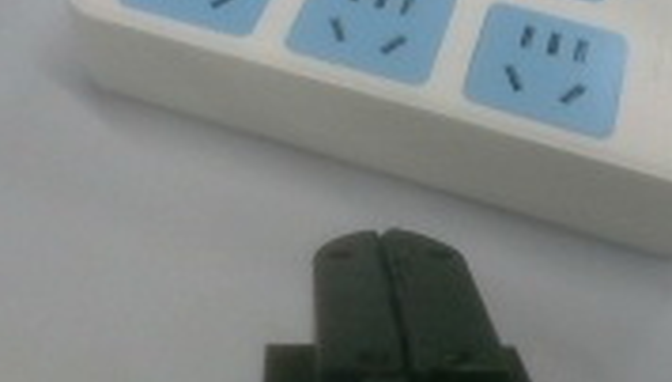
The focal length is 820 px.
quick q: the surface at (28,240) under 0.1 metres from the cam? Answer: No
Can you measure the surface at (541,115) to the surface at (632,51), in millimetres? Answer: 32 millimetres
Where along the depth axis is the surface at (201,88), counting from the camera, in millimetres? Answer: 203 millimetres
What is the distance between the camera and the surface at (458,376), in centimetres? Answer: 8.0 centimetres
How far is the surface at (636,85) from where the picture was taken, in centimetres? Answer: 19.4 centimetres
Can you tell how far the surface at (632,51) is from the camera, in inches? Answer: 7.9 inches
